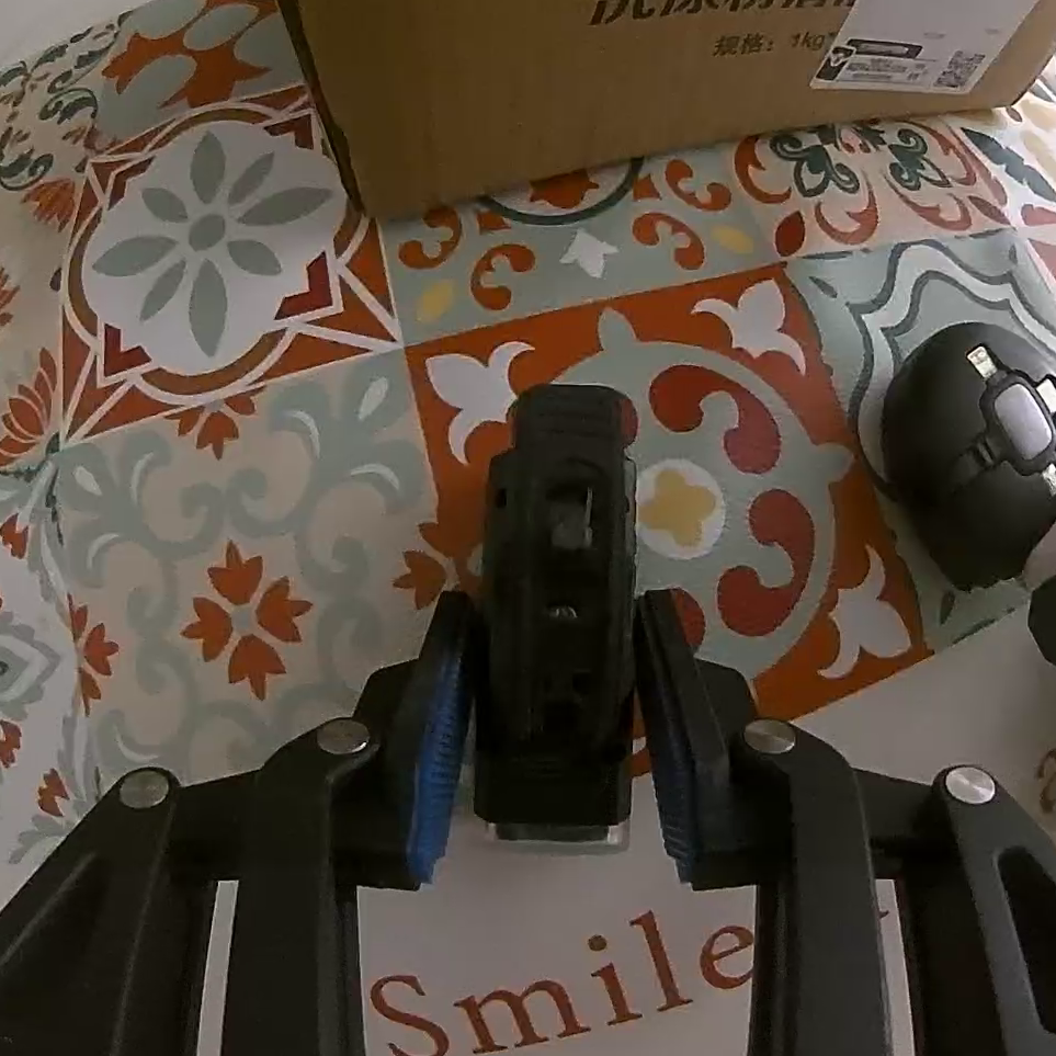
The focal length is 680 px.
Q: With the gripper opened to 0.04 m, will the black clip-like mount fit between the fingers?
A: Yes.
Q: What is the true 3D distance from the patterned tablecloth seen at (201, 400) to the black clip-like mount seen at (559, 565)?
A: About 0.101 m.
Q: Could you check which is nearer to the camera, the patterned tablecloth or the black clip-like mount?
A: The black clip-like mount.
